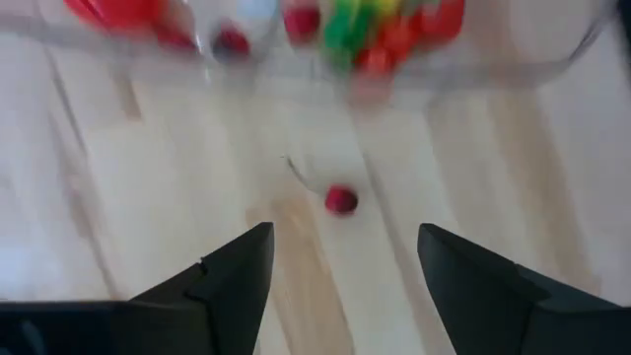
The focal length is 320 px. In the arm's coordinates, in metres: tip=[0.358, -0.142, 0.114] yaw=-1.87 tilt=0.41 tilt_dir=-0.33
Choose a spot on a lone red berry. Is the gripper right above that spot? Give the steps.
Lone red berry: at (341, 200)
Going straight down, the gripper lands at: (332, 219)
Gap right in the image ~ 0.004 m
Gap up in the image ~ 0.013 m
Image right, in the arm's axes = (cos(yaw), sin(yaw)) = (cos(-1.87), sin(-1.87)) = (-0.295, -0.956)
Image up, in the arm's axes = (-sin(yaw), cos(yaw)) = (0.956, -0.295)
Move = gap right * image right + gap up * image up = 0.004 * (-0.295, -0.956) + 0.013 * (0.956, -0.295) = (0.011, -0.008) m
New position = tip + move = (0.358, -0.142) + (0.011, -0.008) = (0.369, -0.150) m
Distance to move = sqrt(0.011**2 + (-0.008)**2) = 0.014 m
Lined up (within 0.02 m)? 0.014 < 0.02, so yes
